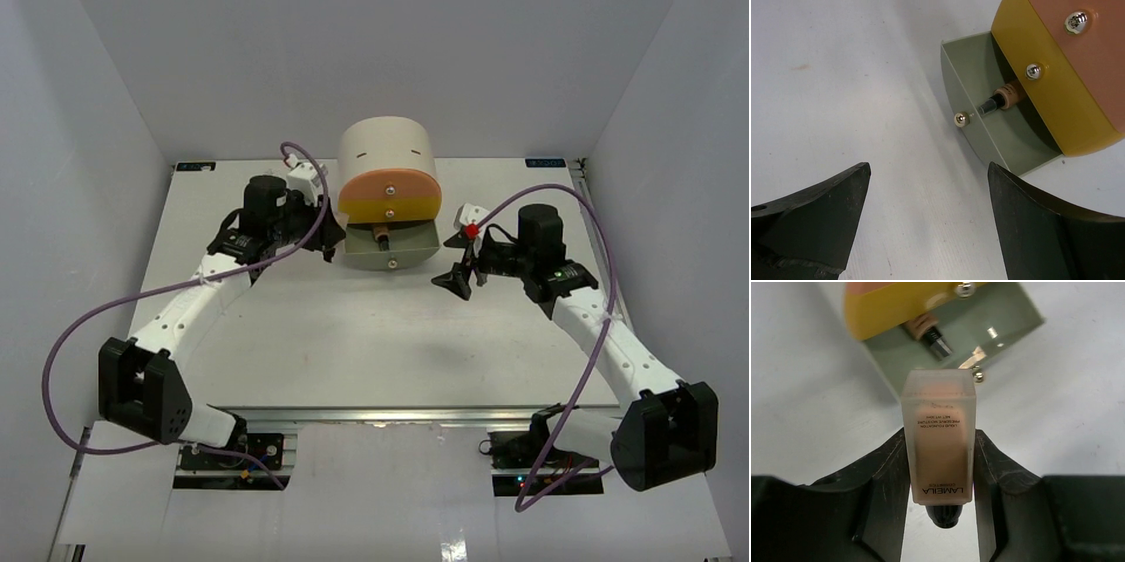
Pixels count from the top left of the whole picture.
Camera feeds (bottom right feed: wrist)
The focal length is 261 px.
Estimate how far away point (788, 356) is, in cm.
32.5
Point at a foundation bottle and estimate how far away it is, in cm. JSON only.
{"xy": [939, 403], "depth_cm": 10.8}
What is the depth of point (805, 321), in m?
0.338
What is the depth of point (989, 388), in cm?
40.0
